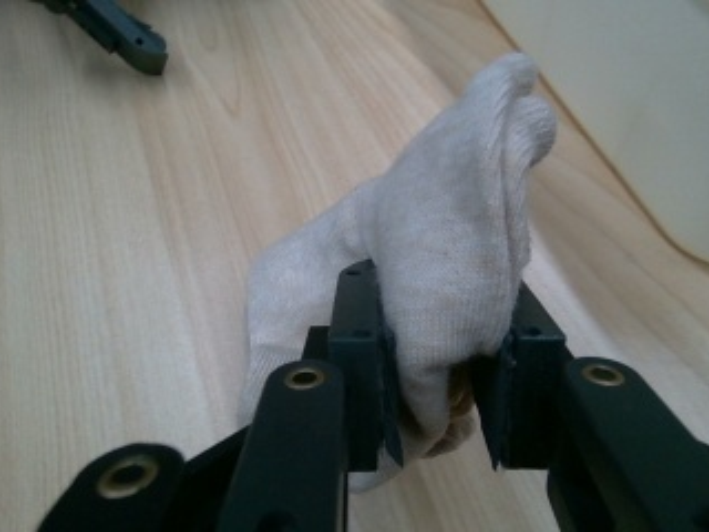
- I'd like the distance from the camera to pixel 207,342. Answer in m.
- About 0.168 m.
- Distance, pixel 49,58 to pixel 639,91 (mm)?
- About 273 mm.
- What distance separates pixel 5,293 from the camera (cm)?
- About 18.8 cm.
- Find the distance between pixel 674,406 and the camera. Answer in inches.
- About 5.5 in.
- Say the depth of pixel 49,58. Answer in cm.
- About 25.4 cm.
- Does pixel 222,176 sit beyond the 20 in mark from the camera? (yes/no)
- No.
